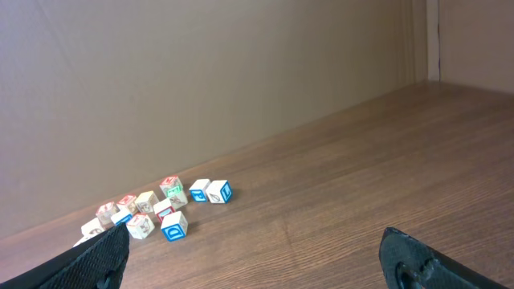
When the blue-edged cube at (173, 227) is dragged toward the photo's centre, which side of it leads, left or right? Right.
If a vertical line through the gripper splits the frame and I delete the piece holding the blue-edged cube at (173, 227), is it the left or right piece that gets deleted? Left.
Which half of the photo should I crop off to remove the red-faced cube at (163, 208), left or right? Left.
